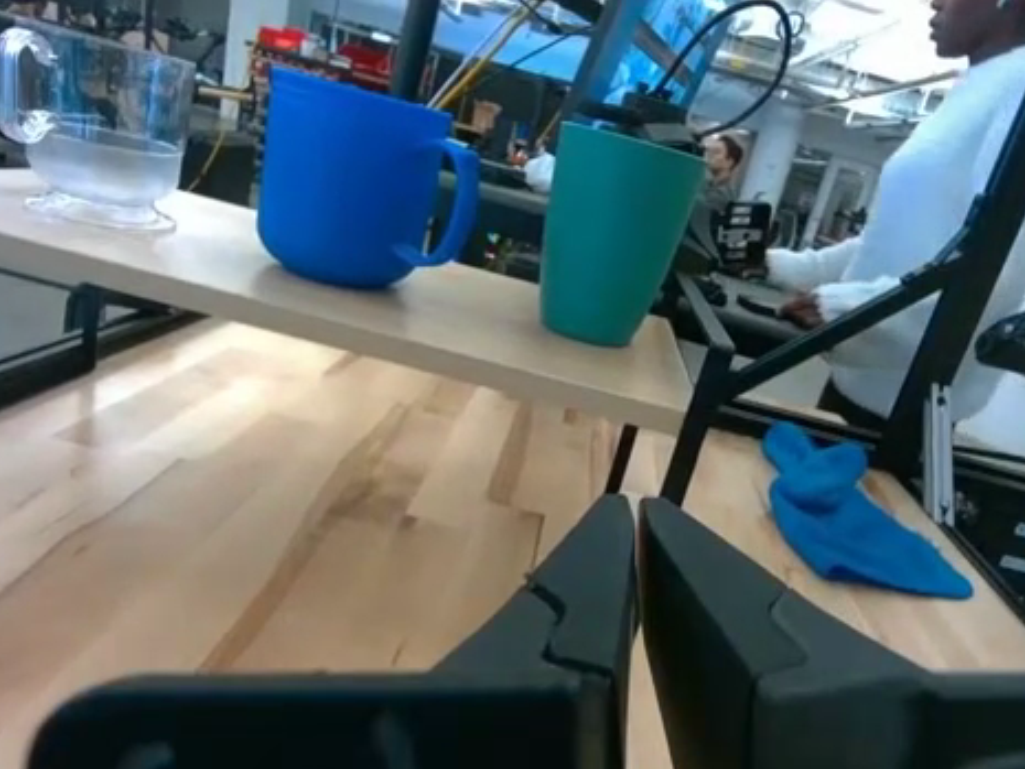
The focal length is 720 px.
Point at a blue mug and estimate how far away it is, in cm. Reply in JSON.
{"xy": [355, 142], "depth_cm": 32.4}
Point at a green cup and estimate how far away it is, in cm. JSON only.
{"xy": [624, 186], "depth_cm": 34.7}
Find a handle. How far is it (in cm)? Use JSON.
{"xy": [23, 122], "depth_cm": 32.4}
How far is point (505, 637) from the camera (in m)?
0.064
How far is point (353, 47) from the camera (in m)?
3.975
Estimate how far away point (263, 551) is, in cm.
44.8
